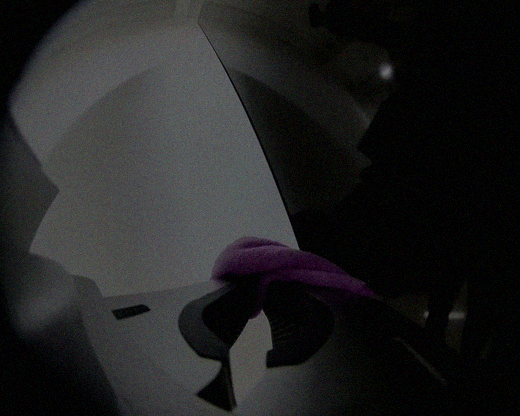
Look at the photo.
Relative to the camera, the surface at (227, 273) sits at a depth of 9.2 centimetres.
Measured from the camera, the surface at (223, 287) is 7.1 centimetres away.
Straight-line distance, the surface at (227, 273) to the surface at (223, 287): 2.1 centimetres.
